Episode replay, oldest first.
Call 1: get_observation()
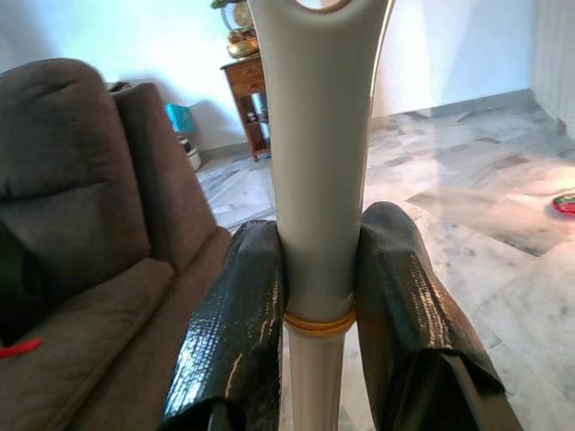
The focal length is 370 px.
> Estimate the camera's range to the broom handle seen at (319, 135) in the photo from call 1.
~7.0 cm
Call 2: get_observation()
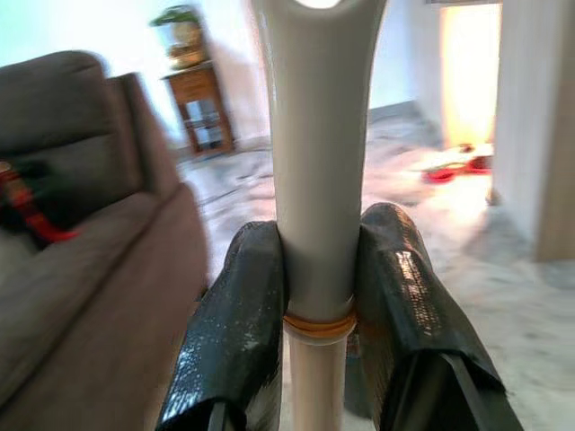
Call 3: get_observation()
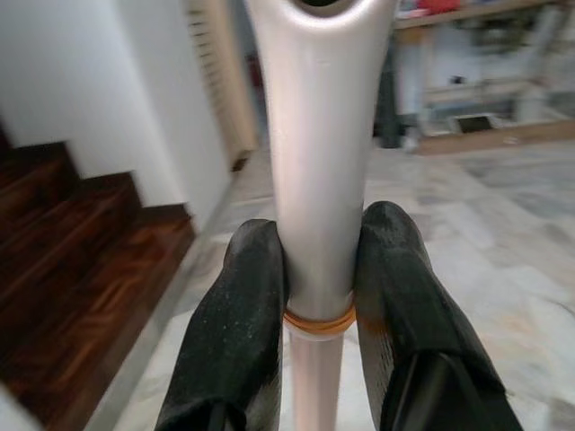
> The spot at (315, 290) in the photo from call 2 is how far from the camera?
~9.0 cm
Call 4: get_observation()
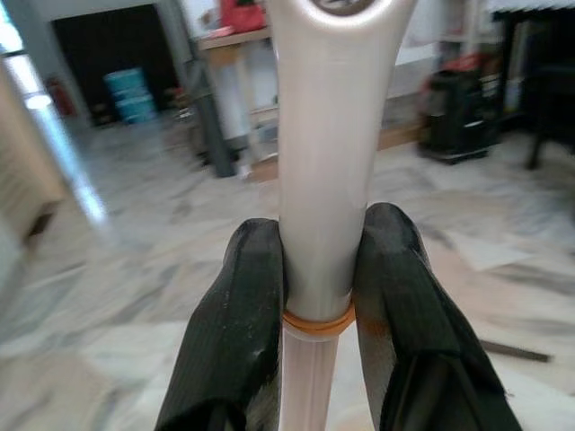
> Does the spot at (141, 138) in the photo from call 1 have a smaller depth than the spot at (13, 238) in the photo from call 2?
yep
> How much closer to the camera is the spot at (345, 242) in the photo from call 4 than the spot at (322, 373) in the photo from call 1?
3.4 cm
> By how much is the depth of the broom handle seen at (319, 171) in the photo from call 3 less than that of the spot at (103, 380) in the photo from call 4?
85.3 cm
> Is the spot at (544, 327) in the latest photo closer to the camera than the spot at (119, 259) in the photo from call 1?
nope
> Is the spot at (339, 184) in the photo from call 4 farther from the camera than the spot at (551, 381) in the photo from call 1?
nope
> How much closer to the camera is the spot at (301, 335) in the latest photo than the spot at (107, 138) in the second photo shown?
81.9 cm
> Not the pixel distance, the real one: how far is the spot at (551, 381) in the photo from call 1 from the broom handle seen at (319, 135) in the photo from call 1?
~96.3 cm
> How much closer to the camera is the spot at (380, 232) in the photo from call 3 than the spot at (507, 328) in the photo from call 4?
79.0 cm
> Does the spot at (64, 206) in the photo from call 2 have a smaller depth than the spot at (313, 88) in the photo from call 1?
nope
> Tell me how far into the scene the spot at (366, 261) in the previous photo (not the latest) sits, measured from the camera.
~8.5 cm
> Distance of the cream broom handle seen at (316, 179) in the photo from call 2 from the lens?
~7.7 cm
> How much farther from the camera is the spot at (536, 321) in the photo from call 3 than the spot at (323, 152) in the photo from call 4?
86.1 cm
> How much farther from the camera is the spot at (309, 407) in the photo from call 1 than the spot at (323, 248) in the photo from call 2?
4.9 cm
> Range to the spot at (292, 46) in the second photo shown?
~6.4 cm
